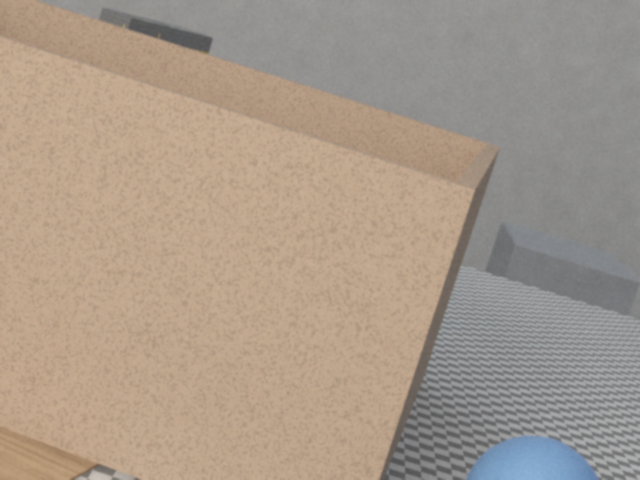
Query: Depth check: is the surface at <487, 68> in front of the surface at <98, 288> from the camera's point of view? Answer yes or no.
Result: no
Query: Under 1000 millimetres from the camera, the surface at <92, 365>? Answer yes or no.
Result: yes
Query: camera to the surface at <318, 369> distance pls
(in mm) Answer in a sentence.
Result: It's about 487 millimetres away.
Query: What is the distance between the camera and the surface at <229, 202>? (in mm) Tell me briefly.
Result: Depth: 484 millimetres.
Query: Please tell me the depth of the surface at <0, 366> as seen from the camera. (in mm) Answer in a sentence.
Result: I'd estimate 515 millimetres.
